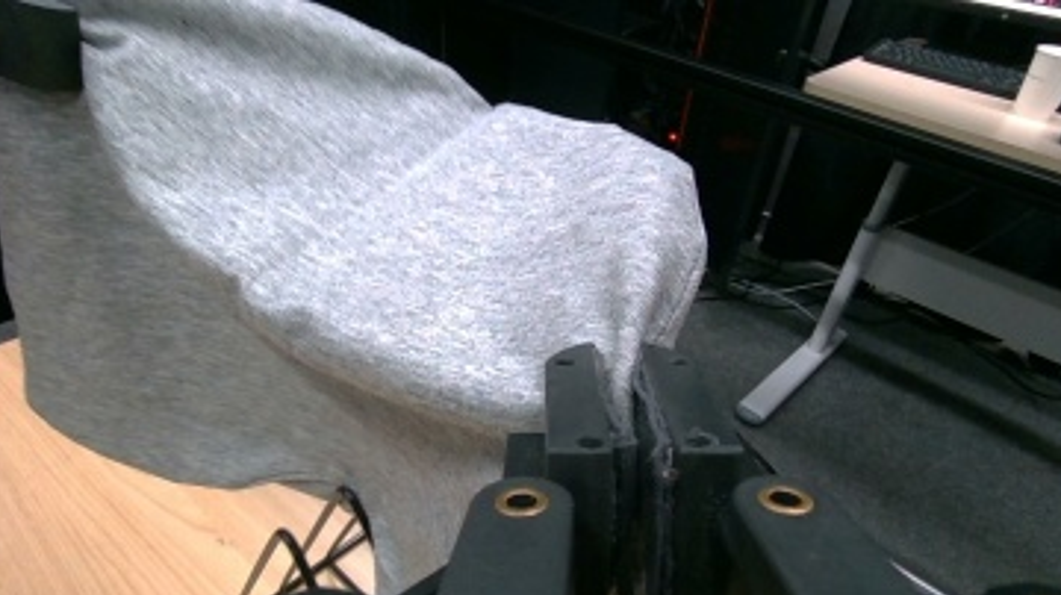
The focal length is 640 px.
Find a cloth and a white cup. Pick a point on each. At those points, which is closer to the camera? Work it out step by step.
Cloth: pixel (366, 266), depth ≈ 16.7 cm
White cup: pixel (1050, 78), depth ≈ 96.0 cm
Compare the depths: 16.7 < 96.0
Closer: cloth
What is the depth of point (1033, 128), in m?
0.957
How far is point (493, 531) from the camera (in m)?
0.064
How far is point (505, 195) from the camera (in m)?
0.184
